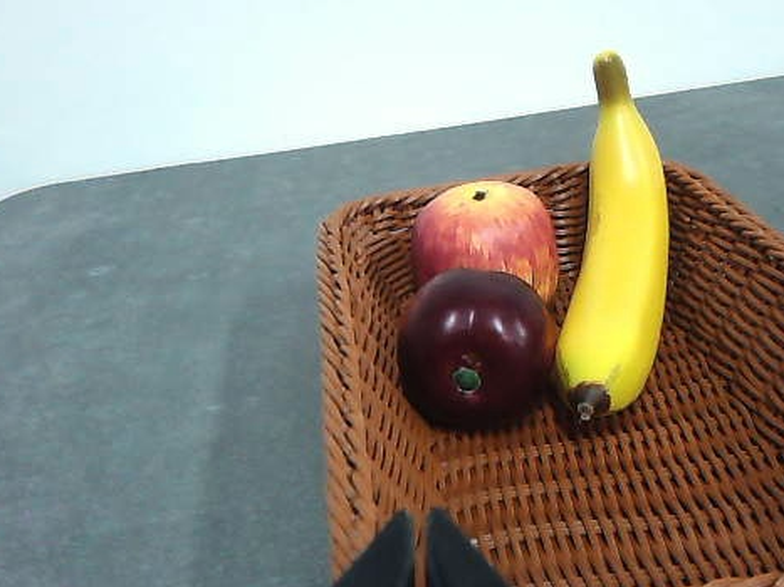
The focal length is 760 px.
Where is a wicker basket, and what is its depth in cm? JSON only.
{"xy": [749, 515], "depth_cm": 26.9}
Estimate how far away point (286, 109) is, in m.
0.67
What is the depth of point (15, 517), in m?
0.32
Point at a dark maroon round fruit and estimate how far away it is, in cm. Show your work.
Position in the image: (477, 339)
Opposite edges: (468, 427), (483, 270)
Apparent span = √((483 - 468)² + (427 - 270)²) = 158 px
Physical span ≈ 6.4 cm
Depth = focal length × physical span / apparent span = 760 × 6.4 / 158 = 30.8 cm
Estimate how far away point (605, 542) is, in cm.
26.6
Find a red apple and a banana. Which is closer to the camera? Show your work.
Red apple: pixel (484, 223), depth ≈ 33.8 cm
Banana: pixel (611, 331), depth ≈ 29.8 cm
Compare the depths: 29.8 < 33.8
Closer: banana
